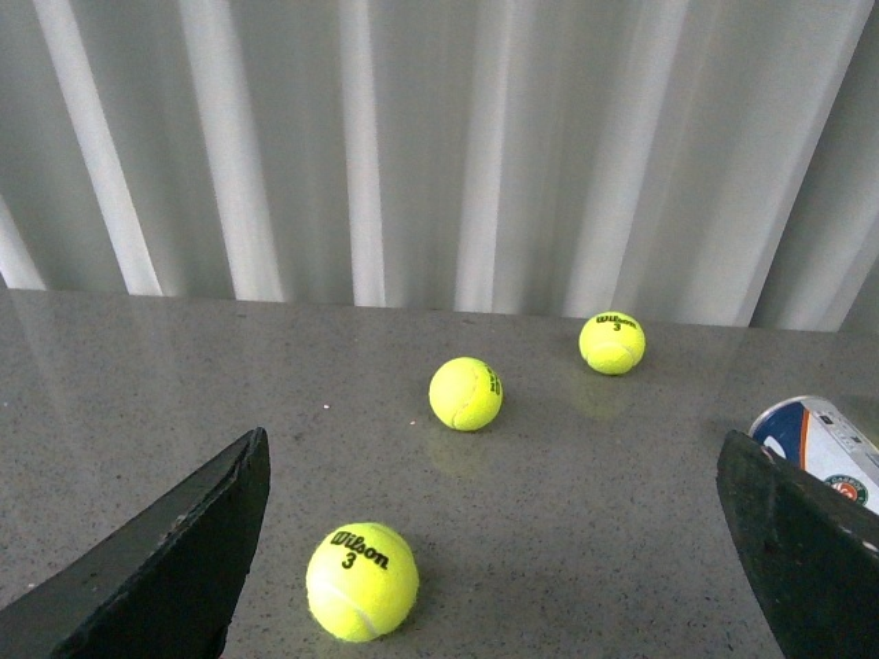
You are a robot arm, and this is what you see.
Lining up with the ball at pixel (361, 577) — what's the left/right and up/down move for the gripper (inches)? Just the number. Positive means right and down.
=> [-2.1, +8.0]
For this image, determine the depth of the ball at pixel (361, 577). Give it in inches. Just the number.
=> 12.1
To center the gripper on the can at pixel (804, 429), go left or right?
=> right
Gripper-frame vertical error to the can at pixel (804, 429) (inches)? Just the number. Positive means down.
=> +6.0
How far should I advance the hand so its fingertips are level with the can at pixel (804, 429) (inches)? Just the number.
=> 7.5
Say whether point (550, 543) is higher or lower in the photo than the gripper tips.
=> lower
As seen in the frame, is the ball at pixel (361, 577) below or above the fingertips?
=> below
